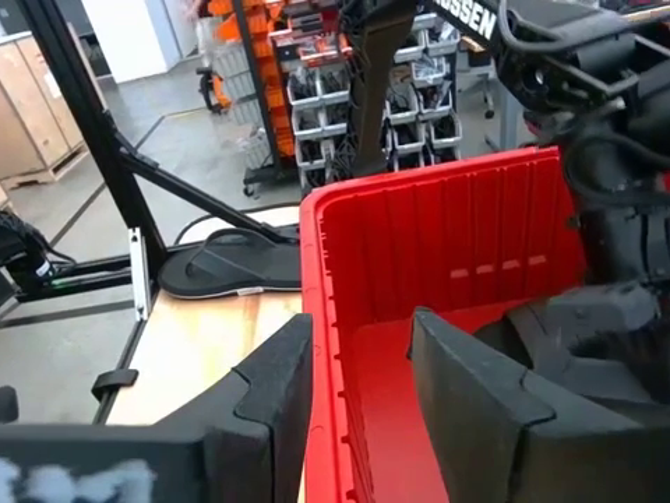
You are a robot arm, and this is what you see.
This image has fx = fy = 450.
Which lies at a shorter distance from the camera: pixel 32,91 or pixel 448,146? Pixel 448,146.
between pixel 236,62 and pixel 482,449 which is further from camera Pixel 236,62.
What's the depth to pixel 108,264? 3 ft.
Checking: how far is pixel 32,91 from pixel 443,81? 11 ft.
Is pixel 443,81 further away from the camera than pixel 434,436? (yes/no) Yes.
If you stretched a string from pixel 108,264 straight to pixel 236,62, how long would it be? 7 ft.
